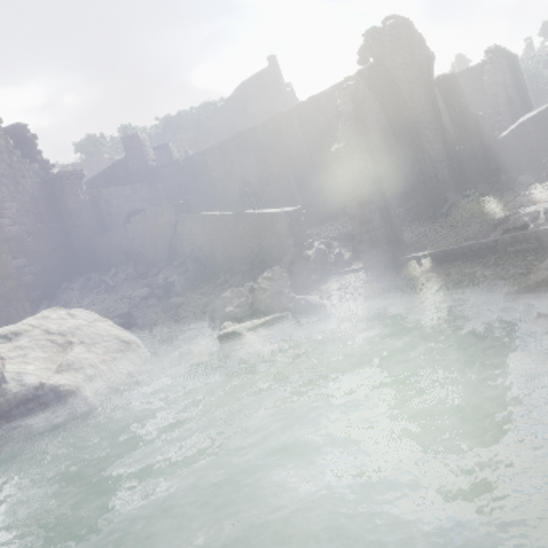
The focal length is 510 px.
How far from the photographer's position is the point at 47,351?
14189 mm

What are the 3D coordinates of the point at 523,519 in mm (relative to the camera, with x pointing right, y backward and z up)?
(2918, -5885, -2843)

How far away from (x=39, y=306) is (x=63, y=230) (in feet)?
15.7

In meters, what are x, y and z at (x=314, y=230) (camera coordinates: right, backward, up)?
(2.02, -24.40, 2.15)

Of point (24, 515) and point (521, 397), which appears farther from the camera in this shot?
point (24, 515)

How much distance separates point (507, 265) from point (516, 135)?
1275 cm

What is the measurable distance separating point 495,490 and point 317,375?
402 centimetres

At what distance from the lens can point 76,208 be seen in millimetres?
30250

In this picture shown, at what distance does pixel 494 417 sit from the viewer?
7678mm

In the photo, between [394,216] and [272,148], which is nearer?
[394,216]

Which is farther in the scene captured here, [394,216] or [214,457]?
[394,216]

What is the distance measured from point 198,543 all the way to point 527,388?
210 inches

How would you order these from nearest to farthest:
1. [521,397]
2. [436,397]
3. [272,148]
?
1. [521,397]
2. [436,397]
3. [272,148]

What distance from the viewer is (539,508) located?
19.4ft

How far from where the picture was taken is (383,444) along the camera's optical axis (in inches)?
339

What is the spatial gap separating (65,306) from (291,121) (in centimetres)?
1479

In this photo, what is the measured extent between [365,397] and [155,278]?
14.7 meters

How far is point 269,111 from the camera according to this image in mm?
66739

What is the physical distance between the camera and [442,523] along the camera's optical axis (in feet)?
21.3

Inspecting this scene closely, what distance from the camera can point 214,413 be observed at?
1151cm

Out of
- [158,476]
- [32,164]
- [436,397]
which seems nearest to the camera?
[436,397]

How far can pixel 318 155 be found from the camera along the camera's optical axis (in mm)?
28420

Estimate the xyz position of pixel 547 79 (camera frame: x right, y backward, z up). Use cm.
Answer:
(2754, -4685, 1965)
